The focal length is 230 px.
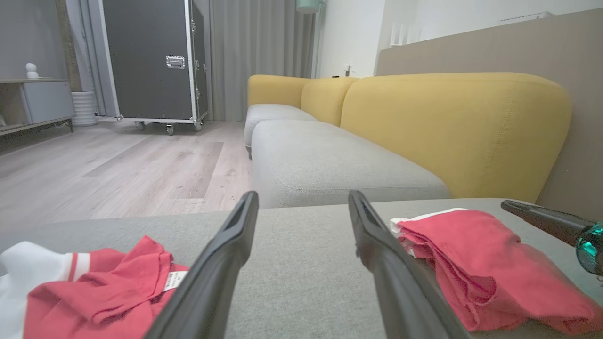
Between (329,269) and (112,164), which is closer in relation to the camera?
(329,269)

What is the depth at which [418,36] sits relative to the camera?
1667 mm

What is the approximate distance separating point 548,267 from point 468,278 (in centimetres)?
11.7

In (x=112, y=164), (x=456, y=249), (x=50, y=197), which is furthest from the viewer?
(x=112, y=164)

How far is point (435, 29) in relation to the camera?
151.5cm

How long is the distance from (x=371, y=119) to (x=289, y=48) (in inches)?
101.75

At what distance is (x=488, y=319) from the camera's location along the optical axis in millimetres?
181

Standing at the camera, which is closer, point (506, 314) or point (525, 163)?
point (506, 314)

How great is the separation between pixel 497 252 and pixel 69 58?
3430 millimetres

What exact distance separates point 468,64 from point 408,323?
4.409 ft

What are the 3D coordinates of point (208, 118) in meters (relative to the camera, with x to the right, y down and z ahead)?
(-1.339, -0.884, 3.315)

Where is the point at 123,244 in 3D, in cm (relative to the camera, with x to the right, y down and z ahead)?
(-22.9, 8.3, 28.9)

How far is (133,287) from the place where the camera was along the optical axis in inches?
7.17

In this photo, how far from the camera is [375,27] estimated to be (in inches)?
68.31

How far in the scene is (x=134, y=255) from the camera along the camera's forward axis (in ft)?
0.724

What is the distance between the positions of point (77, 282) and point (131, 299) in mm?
50

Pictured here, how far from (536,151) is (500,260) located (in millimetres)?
672

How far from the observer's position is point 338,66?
245.4cm

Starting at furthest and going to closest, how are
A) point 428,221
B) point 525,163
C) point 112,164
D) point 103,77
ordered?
1. point 103,77
2. point 112,164
3. point 525,163
4. point 428,221

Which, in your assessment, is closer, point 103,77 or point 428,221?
point 428,221

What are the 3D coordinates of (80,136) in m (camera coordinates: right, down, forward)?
(-1.997, -0.391, 2.002)

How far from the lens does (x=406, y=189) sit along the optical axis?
667 mm

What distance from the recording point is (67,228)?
31.4cm
